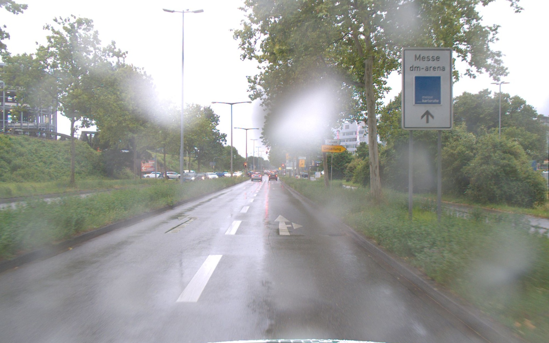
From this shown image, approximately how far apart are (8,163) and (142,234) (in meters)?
45.4

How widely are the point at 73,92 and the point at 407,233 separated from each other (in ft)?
88.4

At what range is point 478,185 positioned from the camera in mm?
21857

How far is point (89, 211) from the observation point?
9.99 m

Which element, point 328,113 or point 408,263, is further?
point 328,113

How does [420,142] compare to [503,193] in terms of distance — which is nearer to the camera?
[503,193]

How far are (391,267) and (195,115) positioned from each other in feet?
245

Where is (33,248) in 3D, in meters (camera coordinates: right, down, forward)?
(-4.22, 1.31, 7.93)

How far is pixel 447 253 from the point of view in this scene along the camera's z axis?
5920 millimetres

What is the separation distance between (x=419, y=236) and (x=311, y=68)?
1288 centimetres

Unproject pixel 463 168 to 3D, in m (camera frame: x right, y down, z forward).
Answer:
(9.13, 0.01, 22.86)

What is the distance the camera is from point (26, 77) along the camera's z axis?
28.9m

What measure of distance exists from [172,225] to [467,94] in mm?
8188

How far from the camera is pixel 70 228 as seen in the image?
30.6 feet

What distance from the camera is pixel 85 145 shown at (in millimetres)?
78058

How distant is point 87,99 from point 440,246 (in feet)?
91.7

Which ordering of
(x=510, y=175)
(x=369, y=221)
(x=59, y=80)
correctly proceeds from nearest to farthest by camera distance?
1. (x=369, y=221)
2. (x=510, y=175)
3. (x=59, y=80)

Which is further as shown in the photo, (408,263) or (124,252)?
(124,252)

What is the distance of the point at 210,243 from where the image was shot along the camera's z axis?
9642 millimetres

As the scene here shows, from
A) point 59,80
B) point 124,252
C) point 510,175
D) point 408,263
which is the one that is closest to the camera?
point 408,263

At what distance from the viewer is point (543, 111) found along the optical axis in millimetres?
9440

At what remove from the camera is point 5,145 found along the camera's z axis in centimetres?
5143

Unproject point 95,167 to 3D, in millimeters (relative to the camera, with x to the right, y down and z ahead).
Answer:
(-28447, -240, 71656)
